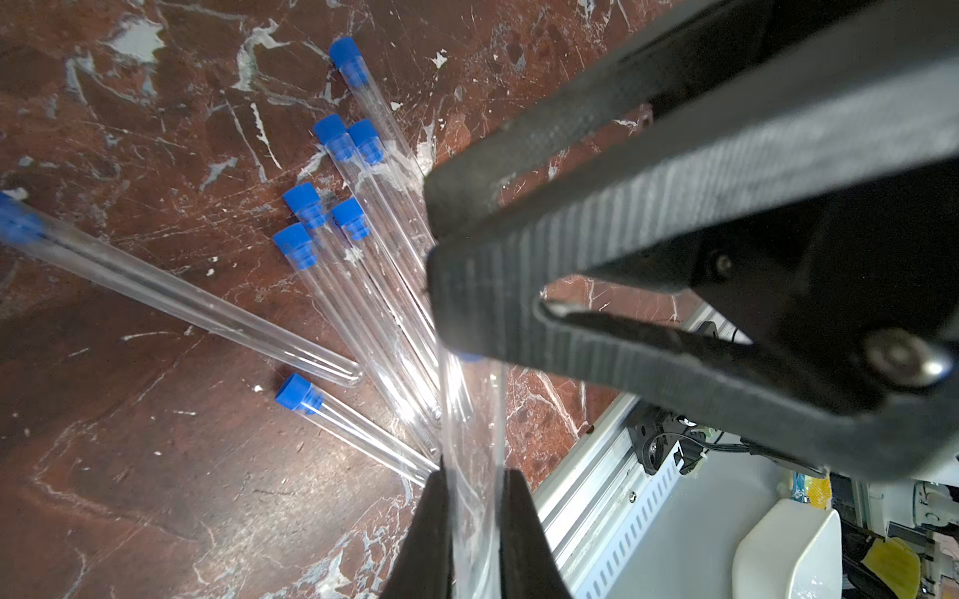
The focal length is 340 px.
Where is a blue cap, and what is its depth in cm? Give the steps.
Pixel: (297, 392)
Opposite edges: (282, 384), (315, 408)
Apparent size = √((315 − 282)² + (408 − 384)²) = 41 px
True size ≈ 2.0 cm
Distance from the camera = focal length × true size / apparent size = 340 × 2.0 / 41 = 16.6 cm
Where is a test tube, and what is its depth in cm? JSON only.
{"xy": [284, 348], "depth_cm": 17.9}
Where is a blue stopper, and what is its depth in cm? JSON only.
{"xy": [291, 240], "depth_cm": 17.0}
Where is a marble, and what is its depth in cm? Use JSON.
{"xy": [171, 489], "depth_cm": 15.4}
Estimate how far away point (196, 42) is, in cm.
16.1
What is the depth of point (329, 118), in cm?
18.0
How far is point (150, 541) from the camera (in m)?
0.15
